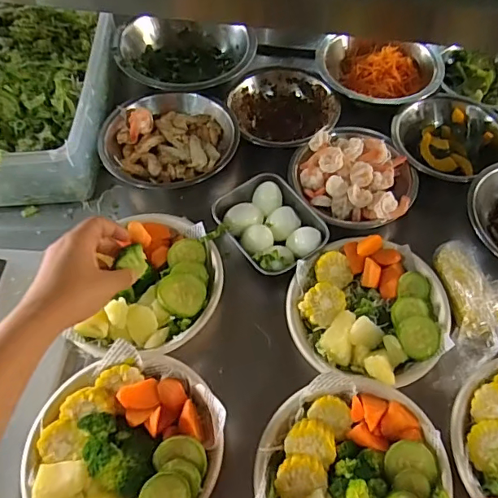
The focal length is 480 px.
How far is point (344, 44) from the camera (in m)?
0.75
